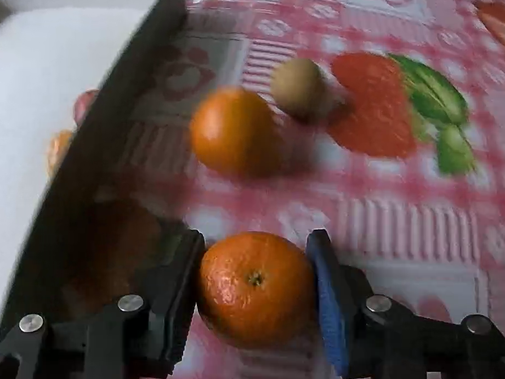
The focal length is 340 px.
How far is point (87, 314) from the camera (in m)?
0.112
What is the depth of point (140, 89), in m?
0.172
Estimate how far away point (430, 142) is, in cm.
15.7
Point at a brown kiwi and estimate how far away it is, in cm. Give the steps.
Position in the image: (299, 88)
Edges: (286, 114), (308, 58)
Size in pixels = sqrt((308 - 286)**2 + (114 - 58)**2) = 60 px
True size ~ 2.8 cm
Depth = focal length * true size / size in pixels = 340 * 2.8 / 60 = 15.9 cm
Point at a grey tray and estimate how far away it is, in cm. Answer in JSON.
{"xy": [121, 85], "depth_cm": 14.8}
